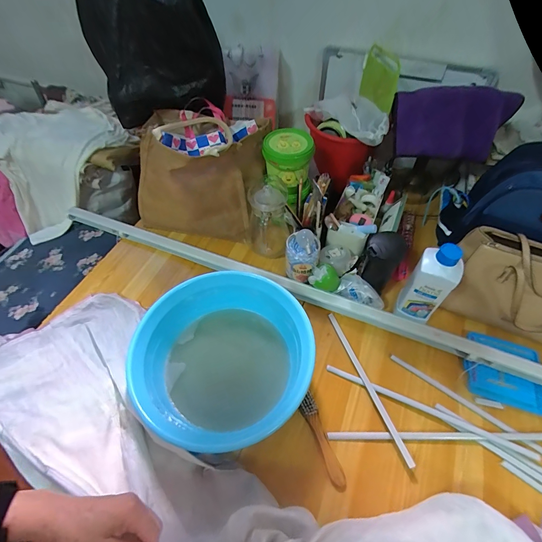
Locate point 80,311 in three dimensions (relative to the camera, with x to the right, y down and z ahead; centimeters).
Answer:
(-46.9, 9.9, 76.2)

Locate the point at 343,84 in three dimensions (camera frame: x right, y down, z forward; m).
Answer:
(0.229, -0.590, 0.983)

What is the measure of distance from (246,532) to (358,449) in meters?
0.252

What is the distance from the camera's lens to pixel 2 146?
3.172ft

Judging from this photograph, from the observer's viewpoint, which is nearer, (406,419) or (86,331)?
(406,419)

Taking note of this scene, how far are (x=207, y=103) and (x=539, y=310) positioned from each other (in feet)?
3.034

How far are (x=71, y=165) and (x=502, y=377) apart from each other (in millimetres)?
1319

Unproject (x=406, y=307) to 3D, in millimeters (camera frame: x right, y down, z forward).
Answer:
(313, 85, 717)

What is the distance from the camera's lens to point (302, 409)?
2.059 ft

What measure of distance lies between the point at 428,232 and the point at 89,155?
1.062 m

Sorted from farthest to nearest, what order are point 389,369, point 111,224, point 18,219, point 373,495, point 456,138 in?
point 18,219 → point 111,224 → point 456,138 → point 389,369 → point 373,495

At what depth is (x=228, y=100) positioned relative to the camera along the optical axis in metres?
0.990

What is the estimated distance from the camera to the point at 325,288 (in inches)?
30.82

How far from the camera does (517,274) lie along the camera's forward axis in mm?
625

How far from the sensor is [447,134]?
770mm

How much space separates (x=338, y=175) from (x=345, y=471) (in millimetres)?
816

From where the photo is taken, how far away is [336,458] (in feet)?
1.926

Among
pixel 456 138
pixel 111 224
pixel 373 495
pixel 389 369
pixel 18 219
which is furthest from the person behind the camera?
pixel 18 219

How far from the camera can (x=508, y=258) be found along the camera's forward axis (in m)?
0.632

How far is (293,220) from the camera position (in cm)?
75.1

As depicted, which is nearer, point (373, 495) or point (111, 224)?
point (373, 495)

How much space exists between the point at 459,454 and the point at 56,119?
141.8 cm

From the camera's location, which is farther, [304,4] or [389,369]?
[304,4]
